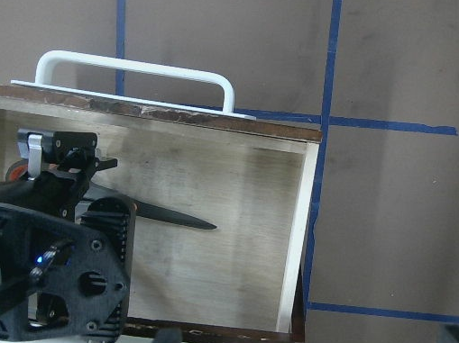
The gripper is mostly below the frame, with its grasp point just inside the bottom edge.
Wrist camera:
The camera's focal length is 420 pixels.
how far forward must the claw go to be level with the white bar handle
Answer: Roughly 198 millimetres.
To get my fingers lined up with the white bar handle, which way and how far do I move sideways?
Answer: Roughly 195 millimetres left.
